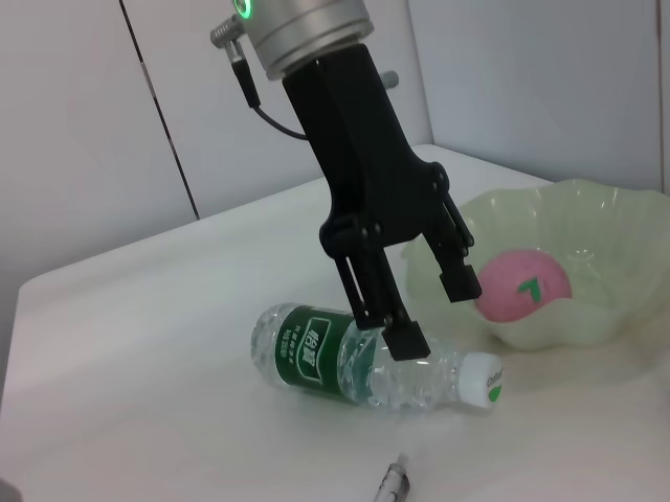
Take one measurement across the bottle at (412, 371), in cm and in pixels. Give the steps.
Real span ≈ 18.0 cm
Edges: (251, 336), (500, 391)
Span in the image = √((500 − 251)² + (391 − 336)²) = 255 px
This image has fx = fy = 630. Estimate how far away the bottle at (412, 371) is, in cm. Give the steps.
Depth = focal length × real span ÷ span in the image = 630 × 18.0 ÷ 255 = 44.5 cm
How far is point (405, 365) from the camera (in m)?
0.401
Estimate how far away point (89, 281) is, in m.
0.757
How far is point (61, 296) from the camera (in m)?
0.735
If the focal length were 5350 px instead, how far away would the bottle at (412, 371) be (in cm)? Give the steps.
Depth = focal length × real span ÷ span in the image = 5350 × 18.0 ÷ 255 = 377.6 cm
